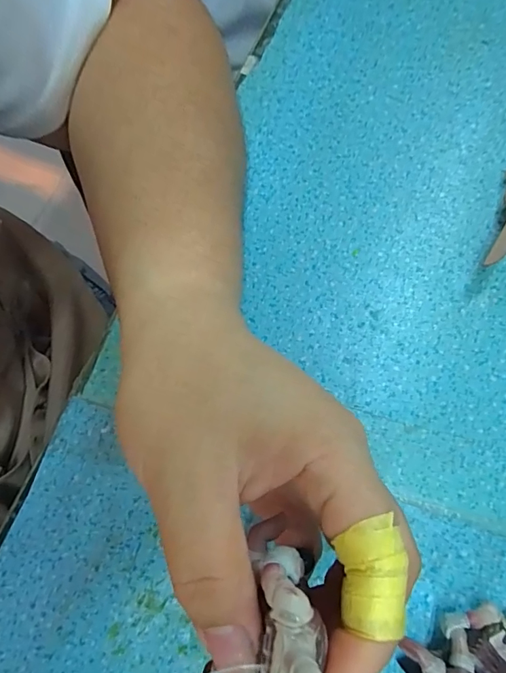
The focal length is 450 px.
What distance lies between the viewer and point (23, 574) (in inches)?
7.82

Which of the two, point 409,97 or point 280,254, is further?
point 409,97

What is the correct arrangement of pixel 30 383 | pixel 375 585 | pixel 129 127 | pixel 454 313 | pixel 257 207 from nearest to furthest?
1. pixel 375 585
2. pixel 129 127
3. pixel 454 313
4. pixel 257 207
5. pixel 30 383

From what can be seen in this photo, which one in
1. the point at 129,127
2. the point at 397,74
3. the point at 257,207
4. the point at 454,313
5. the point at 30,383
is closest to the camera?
the point at 129,127

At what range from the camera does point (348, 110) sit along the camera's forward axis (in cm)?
29.4

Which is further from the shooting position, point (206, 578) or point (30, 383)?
point (30, 383)

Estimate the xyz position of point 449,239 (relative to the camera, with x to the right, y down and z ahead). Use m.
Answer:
(0.113, -0.052, 0.255)

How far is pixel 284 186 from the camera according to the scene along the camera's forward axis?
0.276 meters

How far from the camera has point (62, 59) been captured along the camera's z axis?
0.734ft

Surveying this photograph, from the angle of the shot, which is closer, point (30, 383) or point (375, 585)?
point (375, 585)

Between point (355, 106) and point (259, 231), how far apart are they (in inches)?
4.21

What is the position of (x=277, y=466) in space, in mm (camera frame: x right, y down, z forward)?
(8, 38, 122)

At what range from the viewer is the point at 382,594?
102 mm

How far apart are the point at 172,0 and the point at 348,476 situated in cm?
24.0

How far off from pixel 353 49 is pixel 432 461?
0.873 ft

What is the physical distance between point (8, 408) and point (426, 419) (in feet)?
0.937

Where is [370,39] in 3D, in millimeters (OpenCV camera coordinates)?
(79, -188, 316)

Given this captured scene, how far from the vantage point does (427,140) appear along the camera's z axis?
28.2 centimetres

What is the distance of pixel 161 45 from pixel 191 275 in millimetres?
125

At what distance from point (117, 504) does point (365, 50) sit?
0.314 m

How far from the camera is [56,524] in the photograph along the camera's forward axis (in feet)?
0.679

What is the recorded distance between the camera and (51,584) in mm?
196

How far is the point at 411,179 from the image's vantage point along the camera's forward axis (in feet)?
0.892
